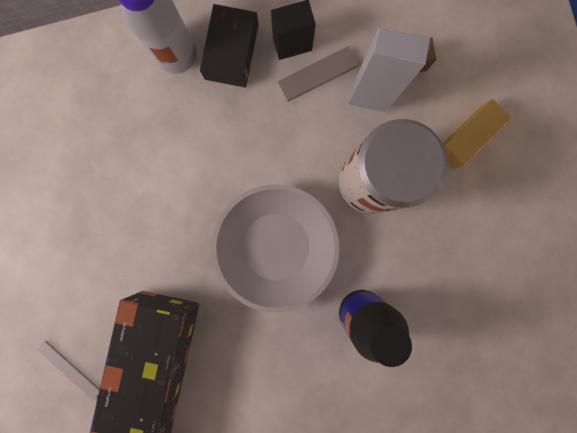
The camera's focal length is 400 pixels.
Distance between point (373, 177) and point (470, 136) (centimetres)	16.0
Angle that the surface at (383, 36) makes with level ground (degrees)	0
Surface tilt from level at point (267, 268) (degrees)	0
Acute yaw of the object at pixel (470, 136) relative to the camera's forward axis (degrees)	45
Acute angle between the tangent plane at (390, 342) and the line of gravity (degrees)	90
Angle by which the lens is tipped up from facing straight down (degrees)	2
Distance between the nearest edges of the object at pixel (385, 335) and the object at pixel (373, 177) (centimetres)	7.8
